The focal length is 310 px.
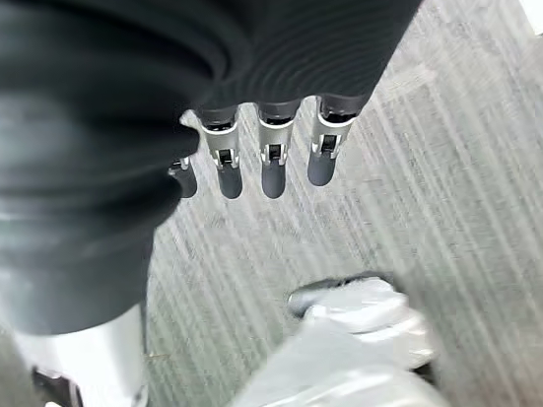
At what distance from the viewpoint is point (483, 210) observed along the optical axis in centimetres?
63.8

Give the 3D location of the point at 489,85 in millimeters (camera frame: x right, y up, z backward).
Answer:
(423, 228, -657)

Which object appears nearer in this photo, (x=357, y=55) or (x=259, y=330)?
(x=357, y=55)

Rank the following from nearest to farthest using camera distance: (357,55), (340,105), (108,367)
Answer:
(108,367), (357,55), (340,105)

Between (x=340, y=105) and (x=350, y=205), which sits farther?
(x=350, y=205)

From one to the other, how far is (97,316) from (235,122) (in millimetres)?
107

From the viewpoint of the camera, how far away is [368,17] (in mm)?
75

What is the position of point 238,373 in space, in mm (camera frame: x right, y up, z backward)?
(-70, -367, -646)

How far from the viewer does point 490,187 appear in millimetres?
641

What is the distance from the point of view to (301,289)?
0.647 m

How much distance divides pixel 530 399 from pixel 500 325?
0.524ft

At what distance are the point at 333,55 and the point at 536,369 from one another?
812mm

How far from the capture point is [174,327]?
0.659 meters

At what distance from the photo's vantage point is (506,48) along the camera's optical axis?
660 mm

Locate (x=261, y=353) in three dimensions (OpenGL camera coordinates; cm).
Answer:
(-2.1, -32.1, -64.6)

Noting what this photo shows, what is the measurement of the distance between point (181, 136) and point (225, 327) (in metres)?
0.658

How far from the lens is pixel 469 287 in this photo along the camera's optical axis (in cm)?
62.7

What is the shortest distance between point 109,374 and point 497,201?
0.744 m

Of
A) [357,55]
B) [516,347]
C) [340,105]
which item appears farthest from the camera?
[516,347]

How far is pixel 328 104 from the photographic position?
0.429 ft

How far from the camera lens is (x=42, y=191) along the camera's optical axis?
4.7cm

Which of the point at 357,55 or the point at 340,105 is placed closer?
the point at 357,55

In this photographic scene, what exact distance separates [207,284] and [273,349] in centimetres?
19.8
